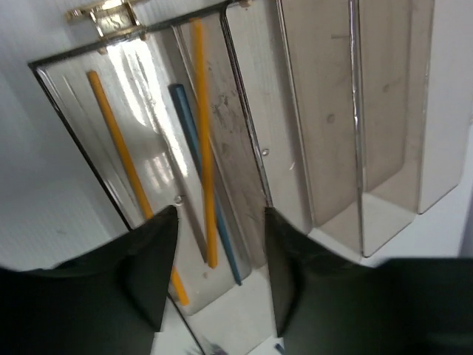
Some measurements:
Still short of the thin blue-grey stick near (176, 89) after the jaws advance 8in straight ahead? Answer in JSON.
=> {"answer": false}
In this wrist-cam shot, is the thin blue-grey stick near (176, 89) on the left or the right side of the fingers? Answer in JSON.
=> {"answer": "left"}
